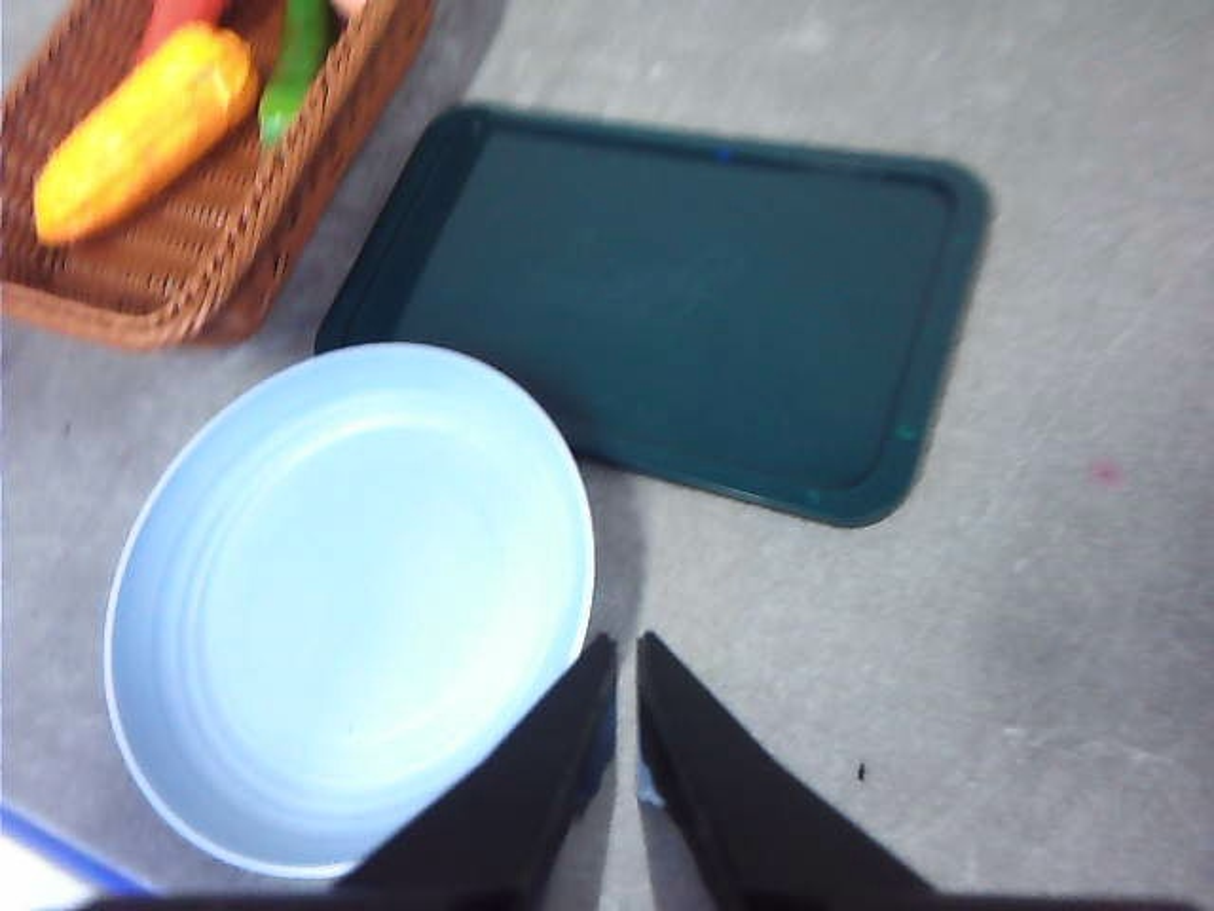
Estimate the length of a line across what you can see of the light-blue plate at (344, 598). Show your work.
Real span: about 19.4 cm
Edge pixels: (143, 794), (534, 402)
Span in the image = sqrt((534 - 143)^2 + (794 - 402)^2) = 554 px
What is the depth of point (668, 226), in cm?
37.7
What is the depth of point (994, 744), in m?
0.27
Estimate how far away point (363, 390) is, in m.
0.36
